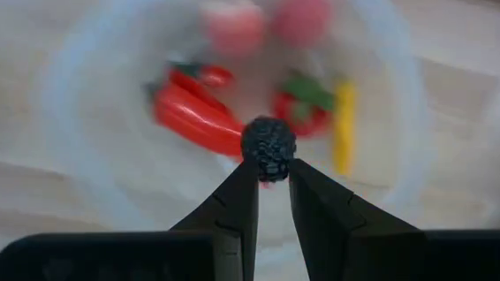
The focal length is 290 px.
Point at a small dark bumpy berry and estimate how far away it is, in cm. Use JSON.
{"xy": [269, 147], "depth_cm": 11.3}
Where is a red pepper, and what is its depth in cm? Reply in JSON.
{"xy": [193, 117], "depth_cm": 15.4}
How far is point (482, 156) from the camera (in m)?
0.197
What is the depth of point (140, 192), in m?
0.211
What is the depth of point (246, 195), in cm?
7.4
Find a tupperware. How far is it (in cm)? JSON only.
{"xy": [60, 95], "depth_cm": 18.0}
